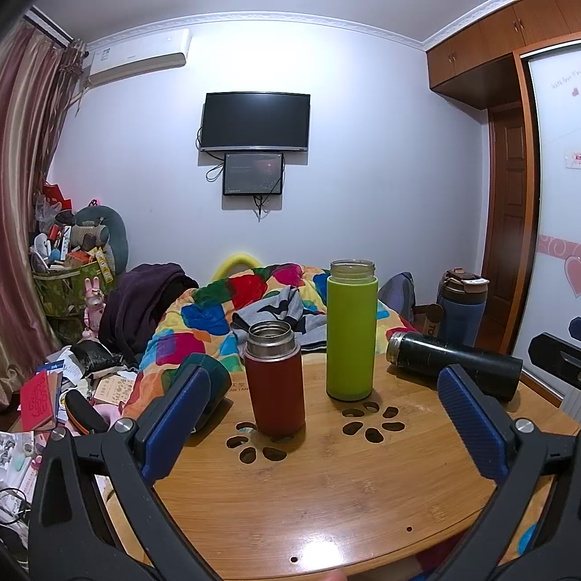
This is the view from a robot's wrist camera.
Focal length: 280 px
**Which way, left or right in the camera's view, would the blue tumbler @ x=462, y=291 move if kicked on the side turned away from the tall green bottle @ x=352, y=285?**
left

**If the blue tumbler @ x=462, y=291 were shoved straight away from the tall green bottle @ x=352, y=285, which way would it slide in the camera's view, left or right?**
right

